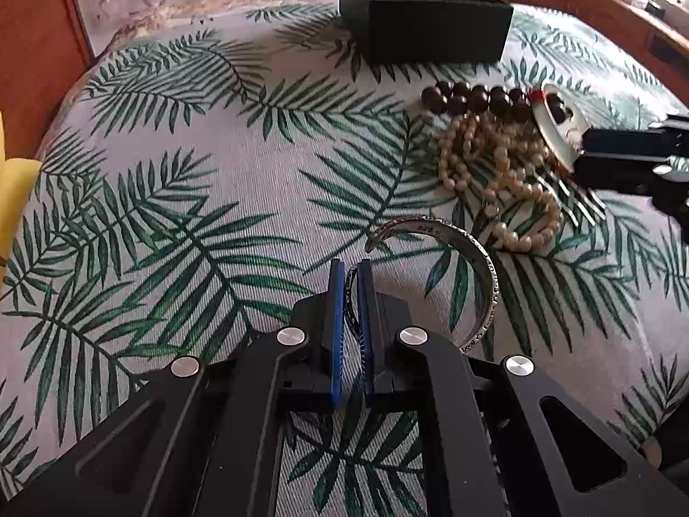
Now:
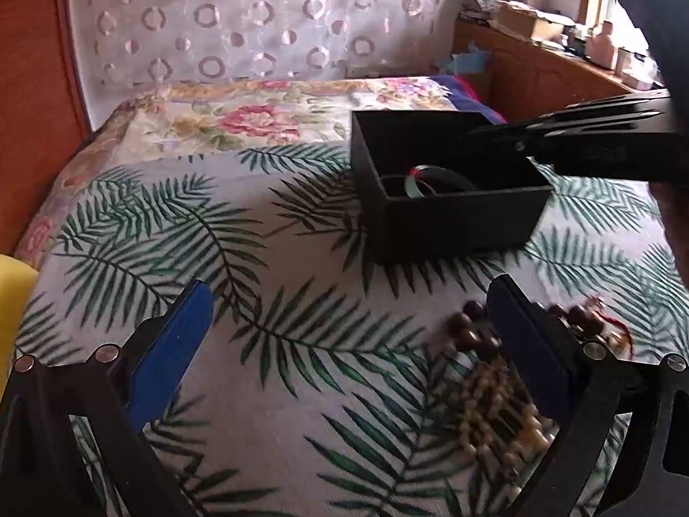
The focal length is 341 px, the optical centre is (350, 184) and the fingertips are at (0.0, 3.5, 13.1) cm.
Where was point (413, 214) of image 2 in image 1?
[394, 13]
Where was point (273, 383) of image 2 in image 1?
[273, 137]
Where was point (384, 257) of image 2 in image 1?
[369, 51]
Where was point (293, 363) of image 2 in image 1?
[291, 122]
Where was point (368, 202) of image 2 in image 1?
[356, 25]
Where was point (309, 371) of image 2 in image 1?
[304, 126]
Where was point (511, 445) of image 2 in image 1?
[488, 188]
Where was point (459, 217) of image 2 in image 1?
[435, 24]
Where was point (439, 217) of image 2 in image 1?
[417, 20]
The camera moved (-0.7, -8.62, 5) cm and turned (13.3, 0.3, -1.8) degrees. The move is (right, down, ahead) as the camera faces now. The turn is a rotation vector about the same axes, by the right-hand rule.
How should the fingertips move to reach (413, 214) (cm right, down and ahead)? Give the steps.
Match in image 1: (394, 13)
Lens distortion: too large to triangulate
Depth ≈ 19.8 cm
Right of the camera = (x − centre x) × depth ÷ focal length = (413 − 350) × 19.8 ÷ 341 = 3.7 cm
Down from the camera = (y − centre y) × depth ÷ focal length = (214 − 184) × 19.8 ÷ 341 = 1.7 cm
Offset = (right, down, depth) − fingertips = (3.7, 1.7, 19.8) − (0.0, 3.5, 13.1) = (3.7, -1.8, 6.7) cm
Between the fingers? no
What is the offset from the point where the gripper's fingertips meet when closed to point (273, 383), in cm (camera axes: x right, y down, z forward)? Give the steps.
Match in image 1: (273, 137)
Lens distortion: too large to triangulate
Depth ≈ 15.1 cm
Right of the camera ≈ -4.0 cm
Down from the camera ≈ 10.3 cm
Offset = (right, down, depth) − fingertips = (-4.0, 10.3, 15.1) − (0.0, 3.5, 13.1) = (-4.0, 6.8, 2.0) cm
Between the fingers? no
